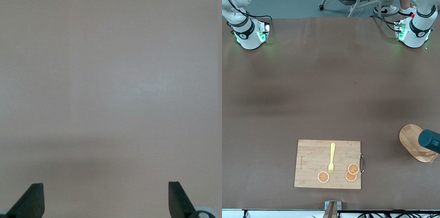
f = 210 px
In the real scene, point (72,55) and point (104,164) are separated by 13.4 inches, point to point.
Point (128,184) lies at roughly 25.0 inches from the camera.
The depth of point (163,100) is 24.7 inches.
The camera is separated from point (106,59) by 24.9 inches.
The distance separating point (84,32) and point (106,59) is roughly 4.1 inches.
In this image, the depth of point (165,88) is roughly 24.7 inches.
